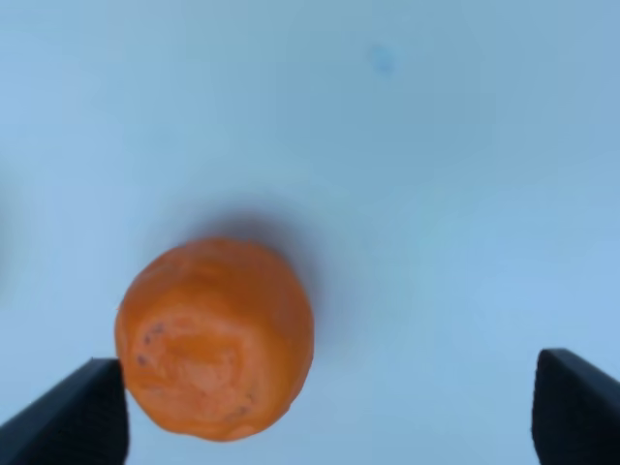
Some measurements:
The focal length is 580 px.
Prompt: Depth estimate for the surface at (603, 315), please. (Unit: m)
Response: 0.240 m.

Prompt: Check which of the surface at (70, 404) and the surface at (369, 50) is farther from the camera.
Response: The surface at (369, 50).

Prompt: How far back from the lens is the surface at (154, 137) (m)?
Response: 0.232 m.

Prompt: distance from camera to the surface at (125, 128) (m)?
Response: 0.232 m.

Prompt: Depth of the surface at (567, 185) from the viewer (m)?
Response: 0.225 m.

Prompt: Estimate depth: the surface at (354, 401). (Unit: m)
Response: 0.263 m.

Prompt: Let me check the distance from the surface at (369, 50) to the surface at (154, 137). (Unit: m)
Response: 0.090 m.

